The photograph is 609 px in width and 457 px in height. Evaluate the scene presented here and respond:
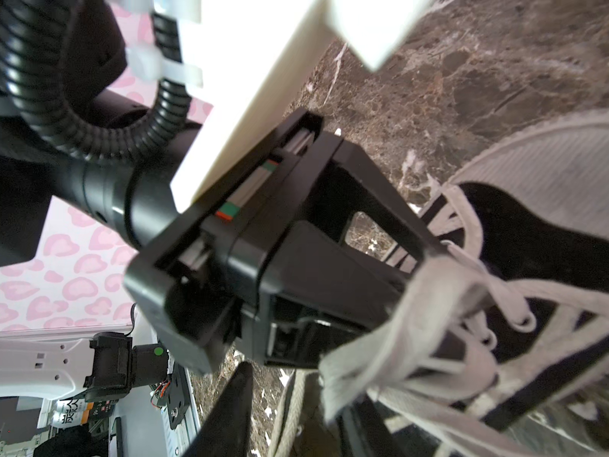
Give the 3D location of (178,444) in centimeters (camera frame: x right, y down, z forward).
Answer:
(-20.0, 31.9, 39.3)

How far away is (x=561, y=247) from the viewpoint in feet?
0.338

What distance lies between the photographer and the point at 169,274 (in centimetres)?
6.3

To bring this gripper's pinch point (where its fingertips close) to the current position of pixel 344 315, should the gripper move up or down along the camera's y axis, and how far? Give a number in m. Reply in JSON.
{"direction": "up", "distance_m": 0.030}

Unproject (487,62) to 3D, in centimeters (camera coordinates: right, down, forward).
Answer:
(11.6, -9.8, 16.8)

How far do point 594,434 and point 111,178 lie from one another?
8.72 inches

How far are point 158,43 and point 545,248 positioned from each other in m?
0.149

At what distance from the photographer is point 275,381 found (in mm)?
264

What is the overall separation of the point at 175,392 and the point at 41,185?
1.397 ft

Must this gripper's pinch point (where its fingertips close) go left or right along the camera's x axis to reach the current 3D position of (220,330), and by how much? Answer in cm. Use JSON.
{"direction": "left", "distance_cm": 1.9}

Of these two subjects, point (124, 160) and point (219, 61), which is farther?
point (124, 160)

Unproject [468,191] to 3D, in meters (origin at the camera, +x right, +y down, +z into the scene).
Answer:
(0.081, -0.017, 0.130)

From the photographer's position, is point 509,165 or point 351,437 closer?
point 351,437

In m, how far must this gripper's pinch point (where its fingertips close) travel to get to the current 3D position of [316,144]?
0.081

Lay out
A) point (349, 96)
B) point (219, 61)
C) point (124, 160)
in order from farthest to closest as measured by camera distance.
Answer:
point (349, 96) > point (124, 160) > point (219, 61)

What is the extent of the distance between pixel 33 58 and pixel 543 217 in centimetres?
16.8

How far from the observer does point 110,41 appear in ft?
0.284

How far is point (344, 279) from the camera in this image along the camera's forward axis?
0.230 ft

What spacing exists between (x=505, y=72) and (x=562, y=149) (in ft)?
0.266

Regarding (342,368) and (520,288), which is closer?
(342,368)

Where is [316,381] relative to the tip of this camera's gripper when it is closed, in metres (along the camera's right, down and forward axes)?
(0.011, 0.027, 0.046)

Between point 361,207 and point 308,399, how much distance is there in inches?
4.31

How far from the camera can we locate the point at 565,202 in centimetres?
10.4

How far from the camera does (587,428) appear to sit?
0.116 metres

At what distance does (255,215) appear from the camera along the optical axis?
7.2cm

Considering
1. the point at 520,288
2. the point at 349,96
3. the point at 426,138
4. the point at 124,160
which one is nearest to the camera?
the point at 124,160

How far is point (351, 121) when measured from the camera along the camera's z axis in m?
0.243
